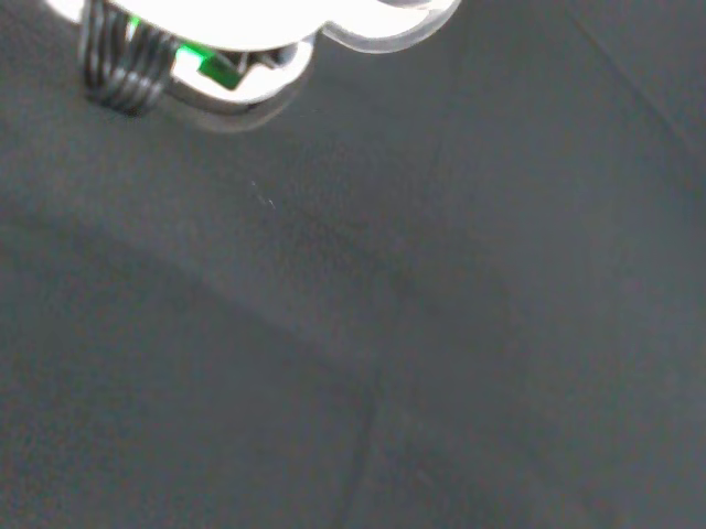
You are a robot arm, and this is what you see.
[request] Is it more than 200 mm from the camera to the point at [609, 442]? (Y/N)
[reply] Y
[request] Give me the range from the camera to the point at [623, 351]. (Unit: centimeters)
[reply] 53.5 cm
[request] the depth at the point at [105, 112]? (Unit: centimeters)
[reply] 30.4 cm
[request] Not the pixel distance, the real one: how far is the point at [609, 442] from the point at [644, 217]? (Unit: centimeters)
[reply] 22.7 cm
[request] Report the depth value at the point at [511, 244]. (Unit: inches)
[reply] 18.7 in
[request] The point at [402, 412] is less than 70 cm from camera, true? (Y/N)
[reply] Y
